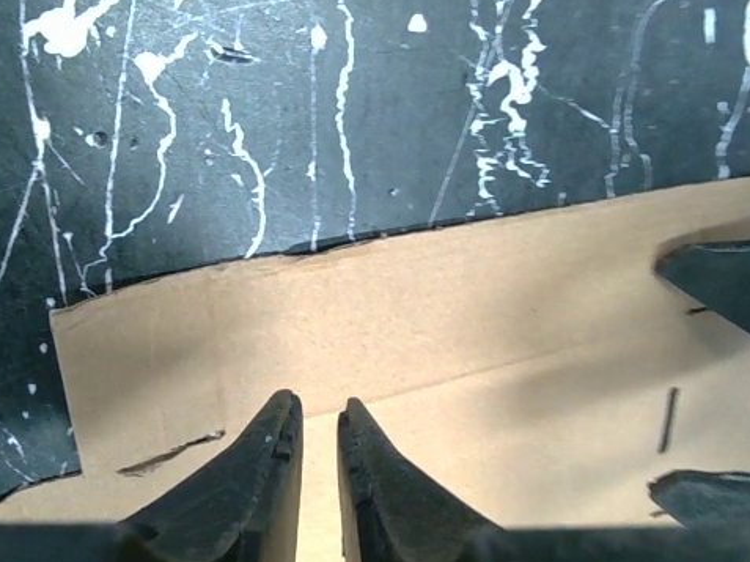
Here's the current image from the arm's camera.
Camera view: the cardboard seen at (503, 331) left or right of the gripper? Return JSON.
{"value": "right"}
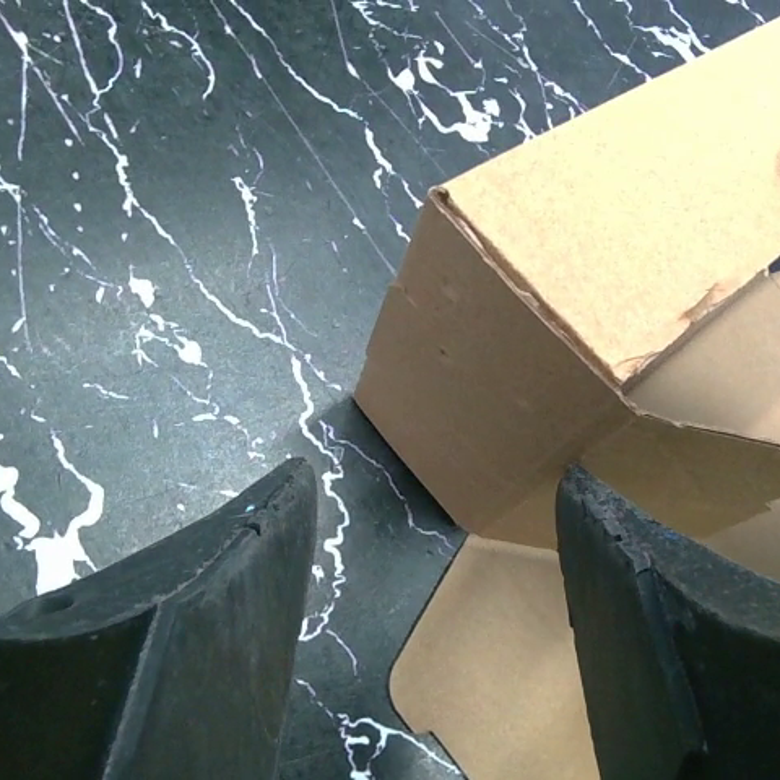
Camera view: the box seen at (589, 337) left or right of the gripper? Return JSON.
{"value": "right"}
